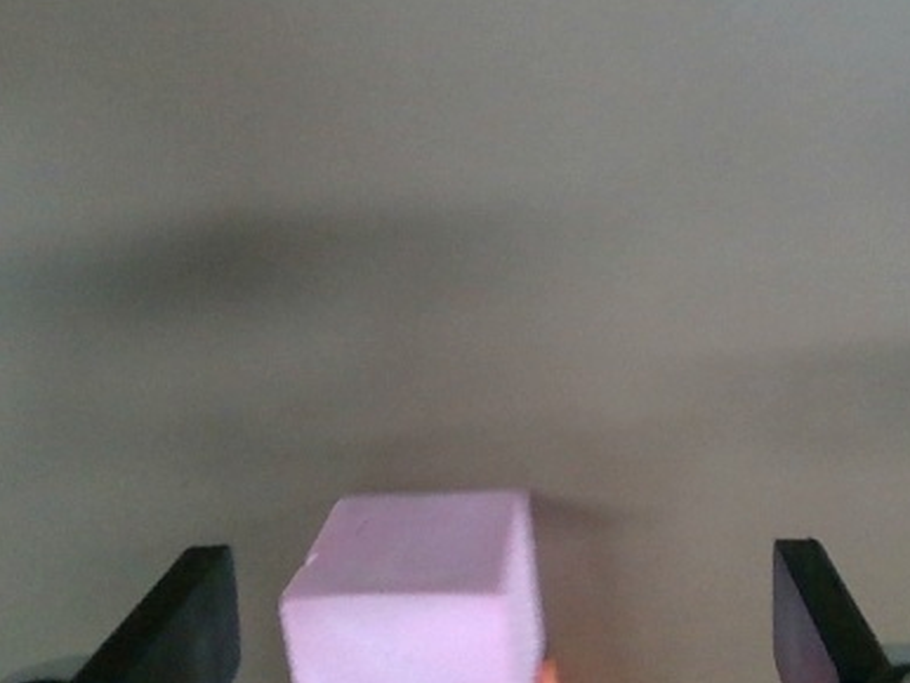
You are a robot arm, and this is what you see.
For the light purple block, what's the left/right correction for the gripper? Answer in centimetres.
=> left by 3.0 cm
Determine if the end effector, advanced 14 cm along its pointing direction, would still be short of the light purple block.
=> nope
